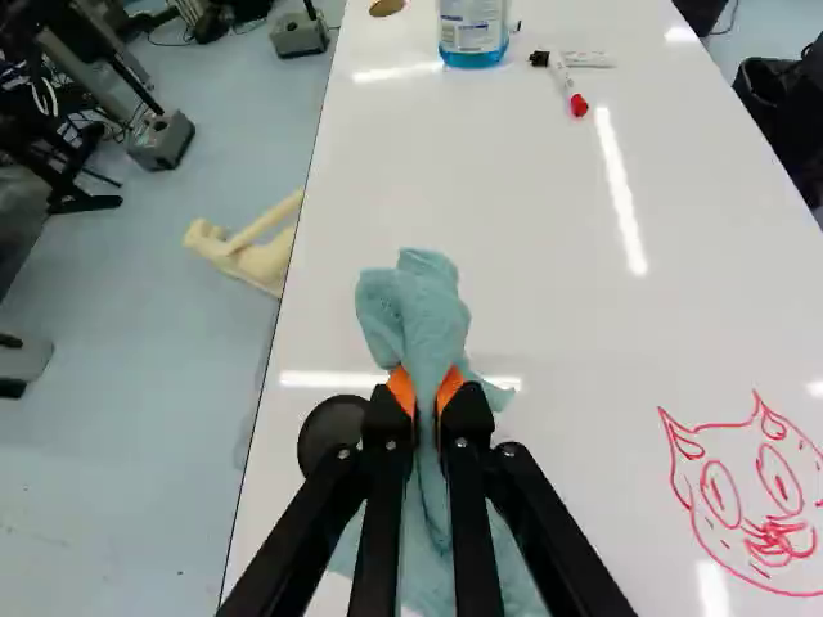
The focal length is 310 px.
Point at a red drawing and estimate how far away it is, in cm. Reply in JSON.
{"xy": [754, 503], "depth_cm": 22.9}
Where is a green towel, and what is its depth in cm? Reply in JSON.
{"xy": [421, 316], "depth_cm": 16.6}
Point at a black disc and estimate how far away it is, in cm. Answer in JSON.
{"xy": [331, 435], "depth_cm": 28.4}
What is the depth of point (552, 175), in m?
0.381
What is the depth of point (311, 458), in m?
0.277
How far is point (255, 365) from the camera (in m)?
1.197
